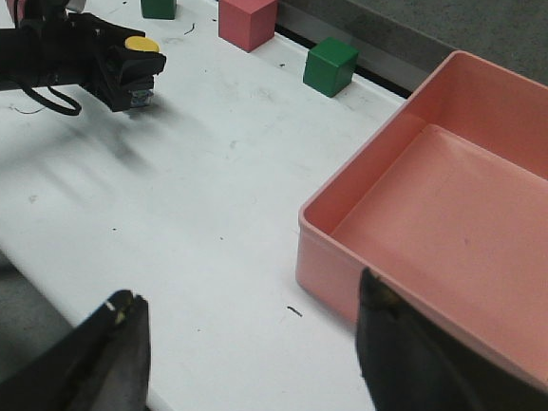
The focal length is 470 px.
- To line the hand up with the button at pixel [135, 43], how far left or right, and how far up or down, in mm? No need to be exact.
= 119 left / 45 up
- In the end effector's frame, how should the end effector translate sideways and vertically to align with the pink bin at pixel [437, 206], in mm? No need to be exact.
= 205 right / 120 down
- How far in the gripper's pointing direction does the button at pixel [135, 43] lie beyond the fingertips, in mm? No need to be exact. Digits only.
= 427
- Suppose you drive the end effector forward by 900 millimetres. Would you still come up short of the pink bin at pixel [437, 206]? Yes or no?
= No.
